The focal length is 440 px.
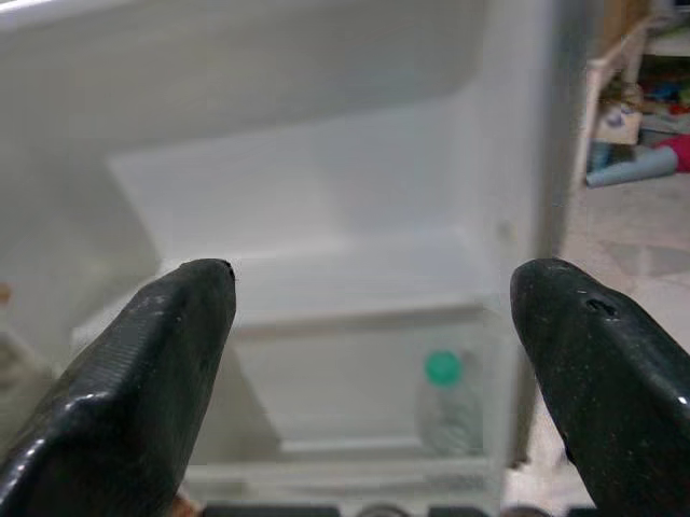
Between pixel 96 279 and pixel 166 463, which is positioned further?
pixel 96 279

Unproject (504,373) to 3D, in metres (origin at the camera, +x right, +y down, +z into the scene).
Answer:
(0.121, 0.090, 0.341)

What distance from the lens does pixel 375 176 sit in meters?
0.303

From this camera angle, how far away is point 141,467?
0.200ft

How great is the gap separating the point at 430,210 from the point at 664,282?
1.013 meters

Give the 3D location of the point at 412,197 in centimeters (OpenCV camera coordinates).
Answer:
(4.5, -4.4, 31.1)

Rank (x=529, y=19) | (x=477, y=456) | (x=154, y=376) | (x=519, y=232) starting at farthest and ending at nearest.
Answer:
(x=477, y=456), (x=519, y=232), (x=529, y=19), (x=154, y=376)

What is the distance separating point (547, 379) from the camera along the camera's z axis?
87 mm

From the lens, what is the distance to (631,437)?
64 millimetres

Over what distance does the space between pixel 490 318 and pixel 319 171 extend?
0.160 metres

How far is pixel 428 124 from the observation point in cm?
27.5

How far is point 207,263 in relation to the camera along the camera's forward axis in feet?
0.309

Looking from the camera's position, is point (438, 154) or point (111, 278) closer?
point (438, 154)

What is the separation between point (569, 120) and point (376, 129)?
11.6 cm

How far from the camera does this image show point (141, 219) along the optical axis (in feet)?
1.132

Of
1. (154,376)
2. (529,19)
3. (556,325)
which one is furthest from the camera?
(529,19)

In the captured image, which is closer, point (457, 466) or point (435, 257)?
point (435, 257)

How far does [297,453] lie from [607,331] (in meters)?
0.537

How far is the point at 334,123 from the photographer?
279 mm

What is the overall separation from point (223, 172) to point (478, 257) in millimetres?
190

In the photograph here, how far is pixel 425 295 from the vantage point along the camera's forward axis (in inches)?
12.52

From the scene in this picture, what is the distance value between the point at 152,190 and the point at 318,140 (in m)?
0.136

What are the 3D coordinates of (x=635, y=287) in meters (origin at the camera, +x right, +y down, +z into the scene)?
(0.696, 0.069, 1.055)
